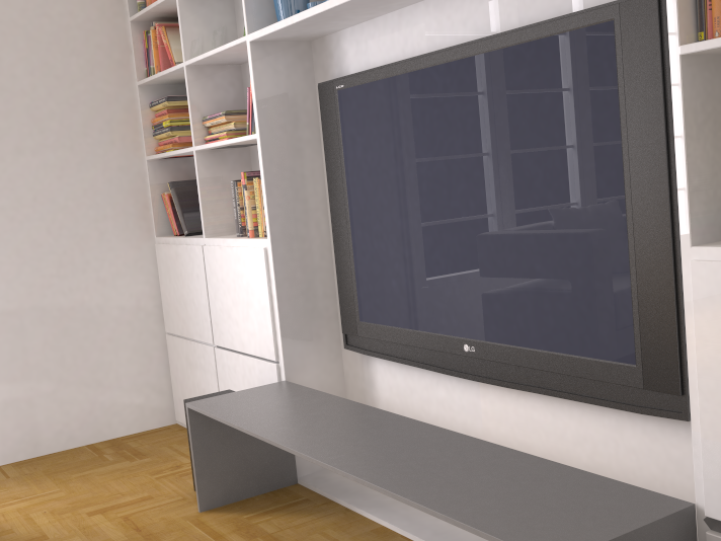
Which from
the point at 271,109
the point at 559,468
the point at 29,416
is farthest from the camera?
the point at 29,416

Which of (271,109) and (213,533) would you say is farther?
(271,109)

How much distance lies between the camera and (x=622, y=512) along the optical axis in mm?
2020

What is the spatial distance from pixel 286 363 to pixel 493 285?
1.18 meters

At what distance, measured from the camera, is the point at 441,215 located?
2.99 meters

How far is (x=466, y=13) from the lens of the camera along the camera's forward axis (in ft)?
9.42

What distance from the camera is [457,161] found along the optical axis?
2.88 meters

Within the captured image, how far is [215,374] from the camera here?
428 centimetres

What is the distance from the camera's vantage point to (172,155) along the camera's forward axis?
4.44 meters

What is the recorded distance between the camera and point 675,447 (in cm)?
241

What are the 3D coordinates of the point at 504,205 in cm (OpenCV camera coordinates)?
(44, -20, 272)

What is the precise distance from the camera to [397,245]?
127 inches

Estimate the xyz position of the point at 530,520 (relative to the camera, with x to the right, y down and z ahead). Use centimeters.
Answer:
(38, 56, 202)

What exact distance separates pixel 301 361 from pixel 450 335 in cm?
89

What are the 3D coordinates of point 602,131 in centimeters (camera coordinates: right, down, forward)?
(64, -37, 237)

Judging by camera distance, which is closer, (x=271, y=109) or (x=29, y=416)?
(x=271, y=109)

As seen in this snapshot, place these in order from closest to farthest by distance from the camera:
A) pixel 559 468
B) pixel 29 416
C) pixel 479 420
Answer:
pixel 559 468 < pixel 479 420 < pixel 29 416

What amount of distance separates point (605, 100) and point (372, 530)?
1.69m

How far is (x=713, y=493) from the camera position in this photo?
1.96 m

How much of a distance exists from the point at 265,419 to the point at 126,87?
232 centimetres

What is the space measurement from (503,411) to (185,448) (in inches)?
77.6

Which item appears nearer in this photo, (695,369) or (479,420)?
(695,369)

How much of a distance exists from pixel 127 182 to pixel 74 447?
1.39 m
